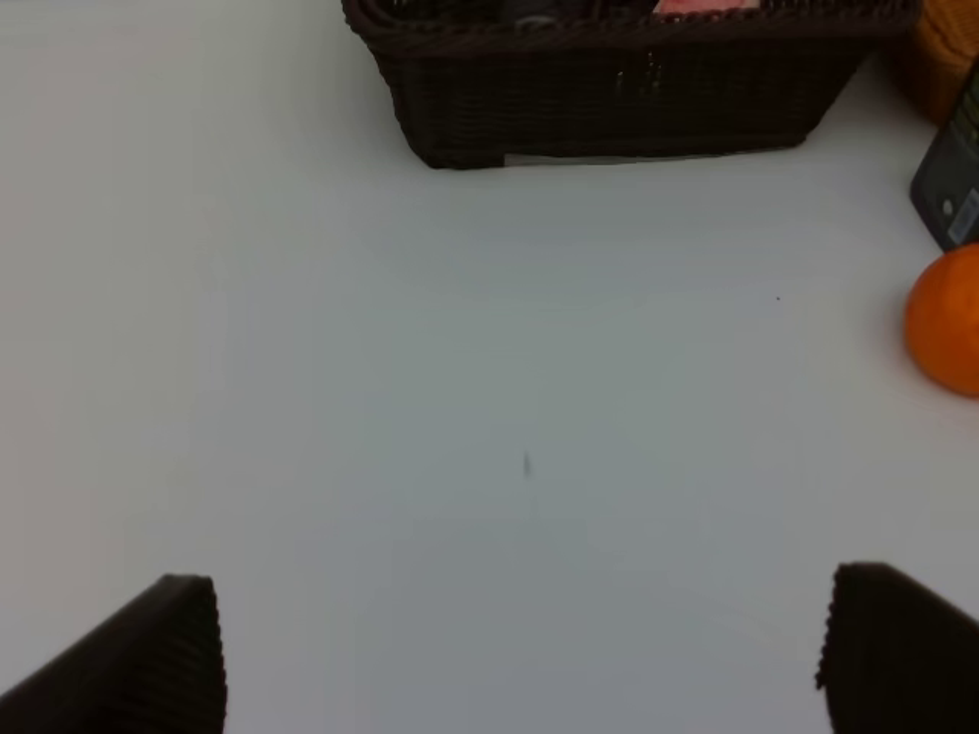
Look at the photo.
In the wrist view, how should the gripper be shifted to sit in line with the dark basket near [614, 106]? To aim the arm at the dark basket near [614, 106], jog it 0.062 m right and 0.011 m up.
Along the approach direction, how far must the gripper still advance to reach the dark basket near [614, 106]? Counting only the direction the gripper points, the dark basket near [614, 106] is ahead of the jaw tips by 0.421 m.
